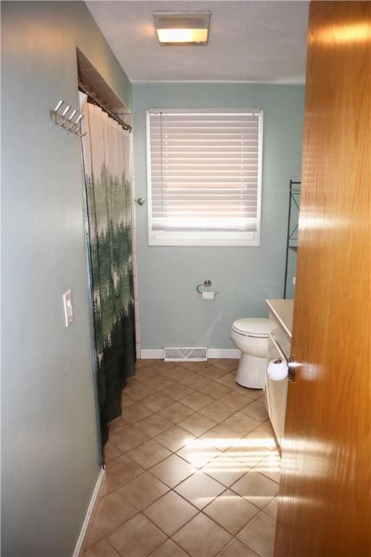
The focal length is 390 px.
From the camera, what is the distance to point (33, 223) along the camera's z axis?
120 cm

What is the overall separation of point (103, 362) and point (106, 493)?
2.19 ft

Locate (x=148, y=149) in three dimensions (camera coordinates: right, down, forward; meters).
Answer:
(-0.31, -1.08, 3.32)

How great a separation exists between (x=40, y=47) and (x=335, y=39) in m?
0.91

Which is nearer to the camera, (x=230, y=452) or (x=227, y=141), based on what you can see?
(x=230, y=452)

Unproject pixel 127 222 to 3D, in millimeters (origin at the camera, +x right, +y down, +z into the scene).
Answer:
(-452, -435, 3057)

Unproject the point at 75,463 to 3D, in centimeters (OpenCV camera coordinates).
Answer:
(-46, 77, 164)

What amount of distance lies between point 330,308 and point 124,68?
265cm

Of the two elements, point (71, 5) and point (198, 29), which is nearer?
point (71, 5)

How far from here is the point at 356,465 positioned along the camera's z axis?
0.72 m

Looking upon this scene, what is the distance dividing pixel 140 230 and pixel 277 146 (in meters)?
1.36

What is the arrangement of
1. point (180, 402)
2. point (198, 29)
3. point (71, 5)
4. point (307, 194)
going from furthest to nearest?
point (180, 402)
point (198, 29)
point (71, 5)
point (307, 194)

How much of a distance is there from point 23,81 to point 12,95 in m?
0.10

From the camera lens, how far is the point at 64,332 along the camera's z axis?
58.8 inches

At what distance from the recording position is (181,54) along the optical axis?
2.58 metres

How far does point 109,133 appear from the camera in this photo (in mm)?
2488

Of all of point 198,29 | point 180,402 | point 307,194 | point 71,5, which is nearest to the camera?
point 307,194

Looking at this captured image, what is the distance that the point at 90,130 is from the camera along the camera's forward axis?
2041 mm

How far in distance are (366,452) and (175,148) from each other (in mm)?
3006

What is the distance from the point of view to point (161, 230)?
11.3 feet

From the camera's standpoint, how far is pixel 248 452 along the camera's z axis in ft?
7.69

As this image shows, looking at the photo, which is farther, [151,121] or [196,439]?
[151,121]

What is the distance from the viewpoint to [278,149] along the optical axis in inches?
131
